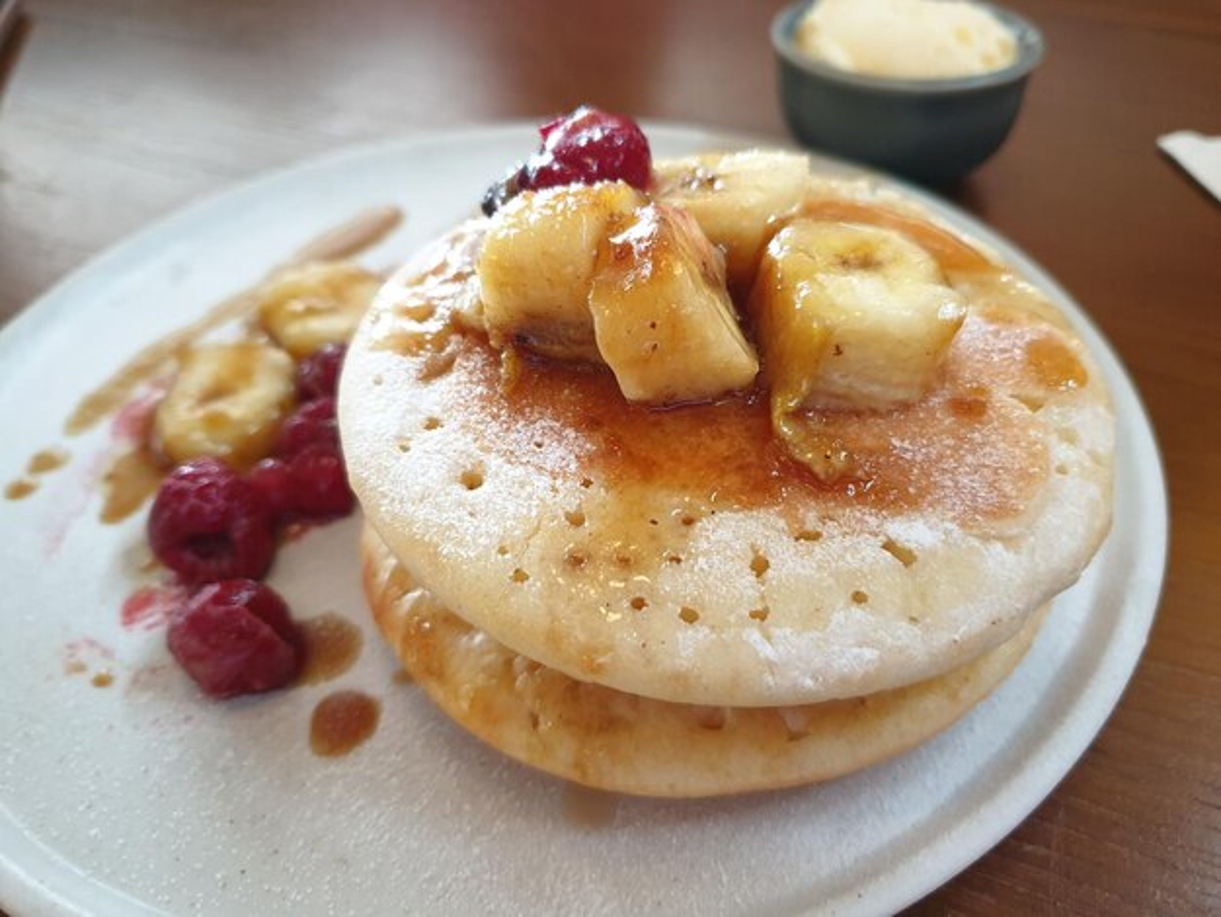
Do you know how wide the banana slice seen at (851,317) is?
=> 29 millimetres.
